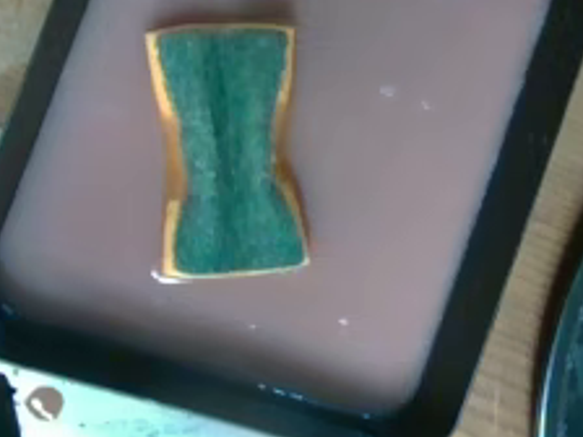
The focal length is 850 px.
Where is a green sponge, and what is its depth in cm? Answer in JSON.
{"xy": [222, 66], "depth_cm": 30.5}
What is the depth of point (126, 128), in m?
0.321
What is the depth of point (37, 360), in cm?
30.8
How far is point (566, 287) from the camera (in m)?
0.370
